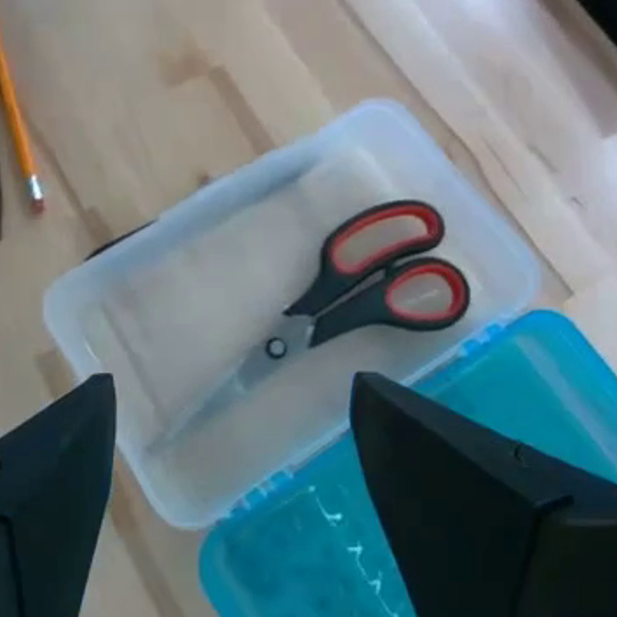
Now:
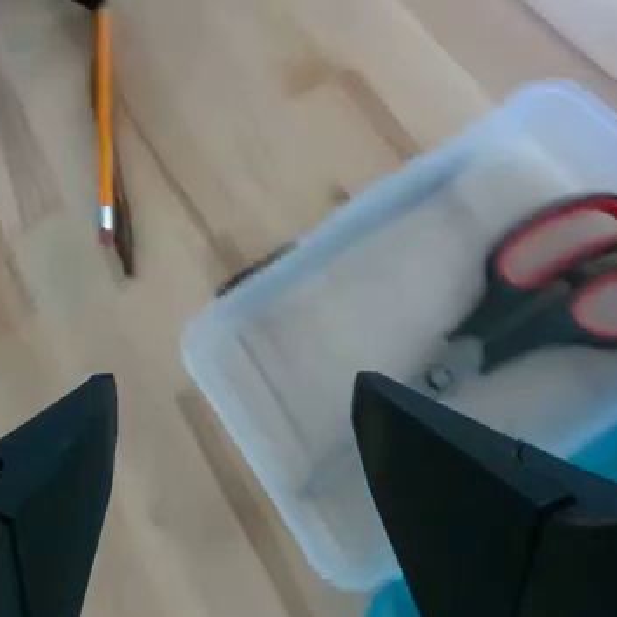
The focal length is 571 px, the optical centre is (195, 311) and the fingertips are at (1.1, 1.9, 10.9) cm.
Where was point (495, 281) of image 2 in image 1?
[327, 267]
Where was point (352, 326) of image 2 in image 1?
[204, 298]
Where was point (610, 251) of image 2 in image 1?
[418, 249]
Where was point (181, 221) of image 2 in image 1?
[52, 191]
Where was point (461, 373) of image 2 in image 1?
[294, 345]
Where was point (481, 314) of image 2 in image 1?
[313, 295]
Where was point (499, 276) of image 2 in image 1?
[330, 263]
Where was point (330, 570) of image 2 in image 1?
[170, 513]
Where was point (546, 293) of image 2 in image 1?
[366, 280]
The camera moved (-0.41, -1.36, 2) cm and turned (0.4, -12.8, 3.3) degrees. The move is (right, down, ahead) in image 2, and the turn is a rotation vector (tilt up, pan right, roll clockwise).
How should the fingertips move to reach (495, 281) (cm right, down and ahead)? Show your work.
Same point in image 1: (327, 267)
Lens distortion: small, but the shift is too small to rely on once the turn is undone
Depth by eye ≈ 25.7 cm
Right of the camera ≈ 13.7 cm
Down from the camera ≈ -1.4 cm
Offset = (right, down, depth) - fingertips = (13.7, -1.4, 25.7) - (1.1, 1.9, 10.9) = (12.6, -3.3, 14.8) cm
Between the fingers? no
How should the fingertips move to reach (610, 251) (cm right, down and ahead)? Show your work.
Same point in image 1: (418, 249)
Lens distortion: small, but the shift is too small to rely on once the turn is undone
Depth by eye ≈ 25.0 cm
Right of the camera ≈ 18.5 cm
Down from the camera ≈ -2.6 cm
Offset = (right, down, depth) - fingertips = (18.5, -2.6, 25.0) - (1.1, 1.9, 10.9) = (17.4, -4.5, 14.1) cm
Between the fingers? no
